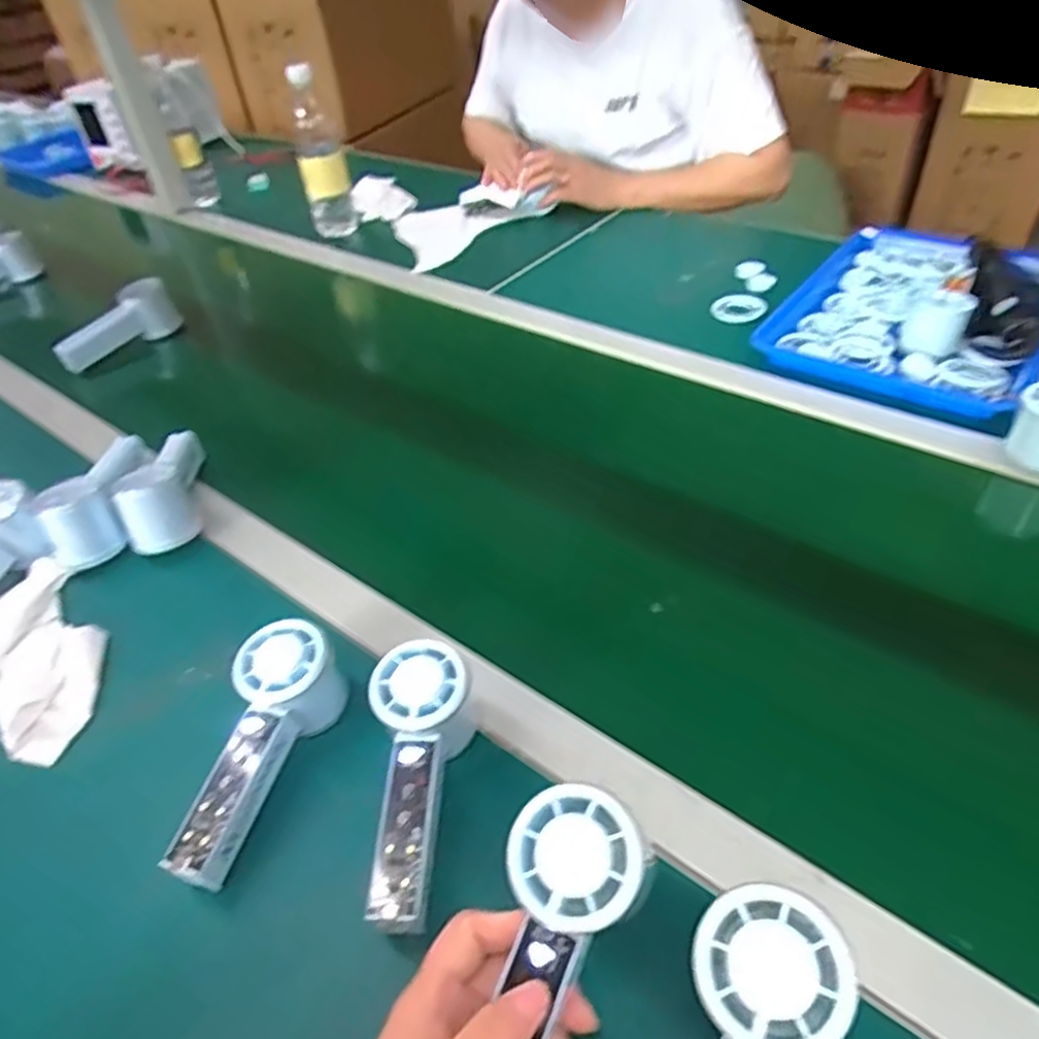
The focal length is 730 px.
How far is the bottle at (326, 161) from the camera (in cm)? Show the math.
Opposite edges: (299, 62), (339, 238)
Physical span ≈ 27.3 cm
Span in pixels = √((339 - 299)² + (238 - 62)²) = 180 px
Depth = focal length · physical span / span in pixels = 730 · 27.3 / 180 = 110.7 cm
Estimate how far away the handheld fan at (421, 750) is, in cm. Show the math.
Opposite edges: (420, 639), (418, 935)
Physical span ≈ 17.1 cm
Span in pixels = √((420 - 418)² + (935 - 639)²) = 296 px
Depth = focal length · physical span / span in pixels = 730 · 17.1 / 296 = 42.2 cm
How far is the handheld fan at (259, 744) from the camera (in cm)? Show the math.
Opposite edges: (311, 623), (212, 893)
Physical span ≈ 17.6 cm
Span in pixels = √((311 - 212)² + (893 - 623)²) = 288 px
Depth = focal length · physical span / span in pixels = 730 · 17.6 / 288 = 44.6 cm
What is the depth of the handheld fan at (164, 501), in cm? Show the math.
Opposite edges: (168, 436), (168, 553)
Physical span ≈ 10.5 cm
Span in pixels = 553 - 436 = 117 px
Depth = focal length · physical span / span in pixels = 730 · 10.5 / 117 = 65.5 cm
